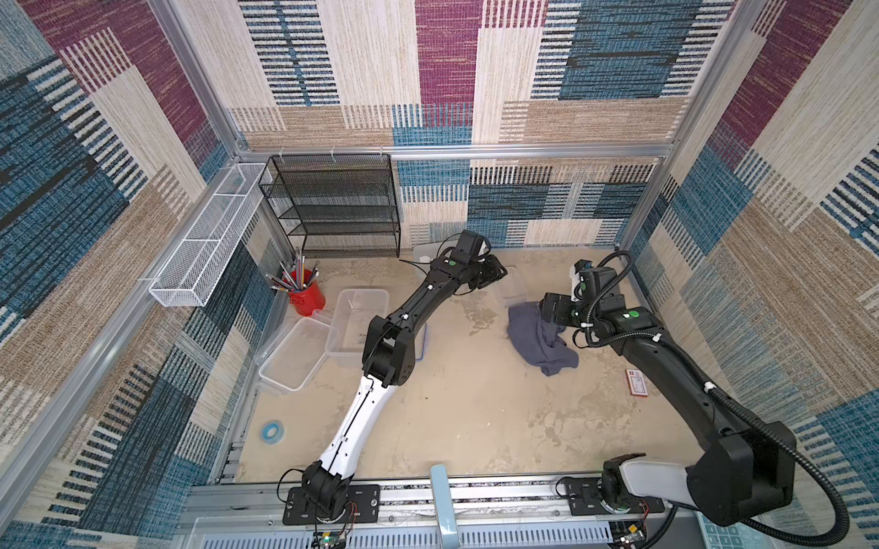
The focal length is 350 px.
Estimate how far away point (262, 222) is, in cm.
109.7
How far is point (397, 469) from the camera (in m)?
0.796
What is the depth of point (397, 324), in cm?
66.5
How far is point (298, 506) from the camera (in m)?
0.744
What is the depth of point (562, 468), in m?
0.796
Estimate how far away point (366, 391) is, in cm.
67.7
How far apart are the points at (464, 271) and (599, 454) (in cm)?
53.2
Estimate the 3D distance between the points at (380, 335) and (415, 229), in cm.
59.9
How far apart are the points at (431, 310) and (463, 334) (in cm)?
31.7
